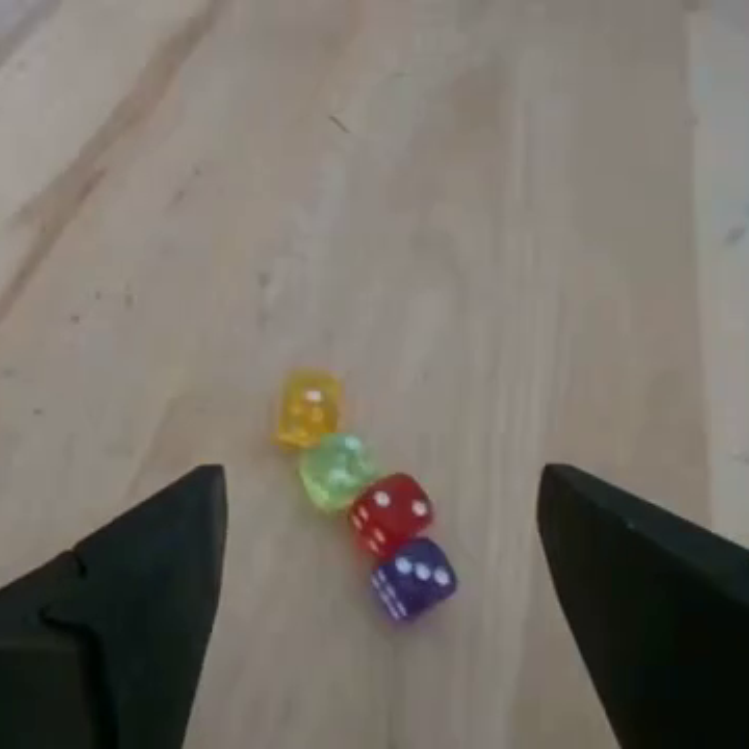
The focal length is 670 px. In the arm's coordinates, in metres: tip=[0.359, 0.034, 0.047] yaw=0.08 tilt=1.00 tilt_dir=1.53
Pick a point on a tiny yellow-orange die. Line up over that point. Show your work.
Tiny yellow-orange die: pixel (308, 404)
Going straight down, the gripper lands at: (324, 583)
Offset right in the picture ≈ -0.006 m
Offset up in the picture ≈ 0.039 m
Picture right, in the arm's axes = (cos(yaw), sin(yaw)) = (cos(0.08), sin(0.08)) = (0.997, 0.080)
Picture up, in the arm's axes = (-sin(yaw), cos(yaw)) = (-0.080, 0.997)
Move = offset right × picture right + offset up × picture up = -0.006 × (0.997, 0.080) + 0.039 × (-0.080, 0.997) = (-0.009, 0.038) m
Goal = tip + move = (0.359, 0.034) + (-0.009, 0.038) = (0.350, 0.072) m
Length of the move = √((-0.009)² + 0.038²) = 0.039 m
Lined up before moving (within 0.02 m)? 0.039 ≥ 0.02, so no
